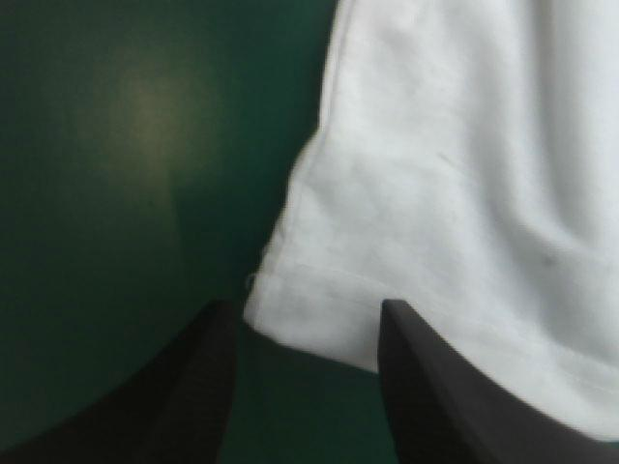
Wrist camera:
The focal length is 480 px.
1. Distance from the end of the fingers to the cloth near column 455, row 190, please. Give it in meters. Return JSON.
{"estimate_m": 0.05}
